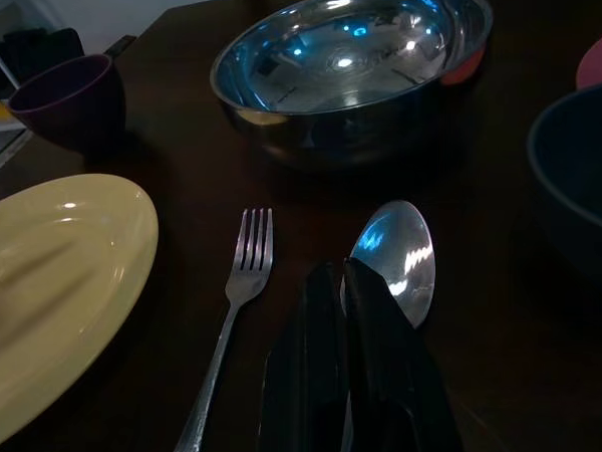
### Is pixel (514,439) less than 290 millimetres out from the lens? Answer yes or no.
yes

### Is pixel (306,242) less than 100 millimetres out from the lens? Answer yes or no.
no

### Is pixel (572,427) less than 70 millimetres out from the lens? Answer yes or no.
no

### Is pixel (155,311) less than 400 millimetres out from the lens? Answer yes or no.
yes

